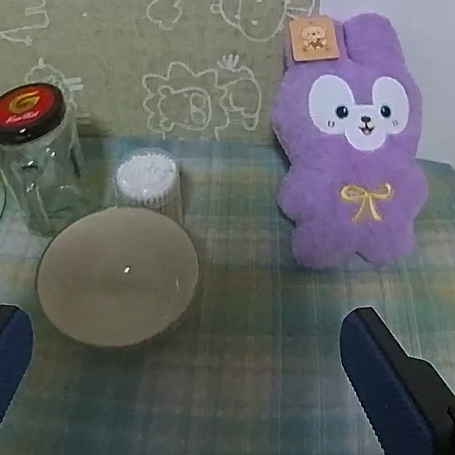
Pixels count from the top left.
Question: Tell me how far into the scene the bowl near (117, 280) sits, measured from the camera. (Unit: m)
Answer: 0.370

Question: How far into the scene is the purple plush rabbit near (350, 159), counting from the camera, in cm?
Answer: 34.4

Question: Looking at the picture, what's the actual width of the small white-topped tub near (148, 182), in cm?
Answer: 6.1

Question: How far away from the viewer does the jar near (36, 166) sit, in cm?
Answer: 36.0

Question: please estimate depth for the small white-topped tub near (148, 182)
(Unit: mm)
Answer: 384

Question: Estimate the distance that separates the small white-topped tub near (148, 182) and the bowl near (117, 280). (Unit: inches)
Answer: 3.4

